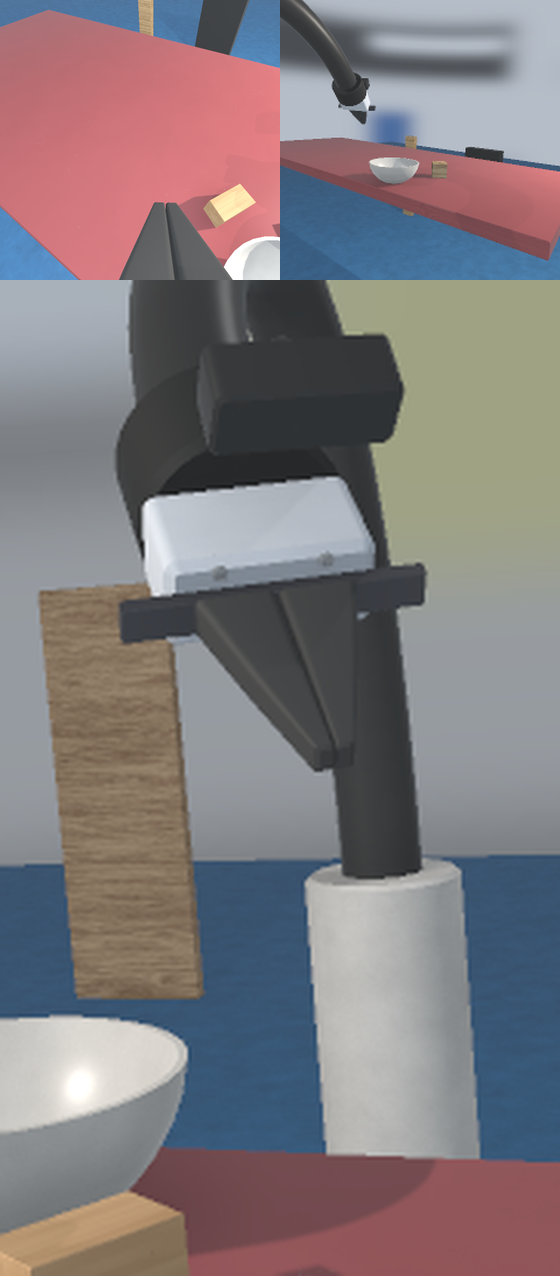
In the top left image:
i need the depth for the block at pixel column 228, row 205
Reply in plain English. 7.6 in.
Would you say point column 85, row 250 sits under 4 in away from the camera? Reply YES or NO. NO.
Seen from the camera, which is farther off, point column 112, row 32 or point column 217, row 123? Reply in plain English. Looks like point column 112, row 32.
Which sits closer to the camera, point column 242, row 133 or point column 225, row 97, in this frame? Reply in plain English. It's point column 242, row 133.
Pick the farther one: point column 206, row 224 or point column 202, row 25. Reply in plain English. It would be point column 202, row 25.
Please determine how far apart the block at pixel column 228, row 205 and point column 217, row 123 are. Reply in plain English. I get 6.5 in.
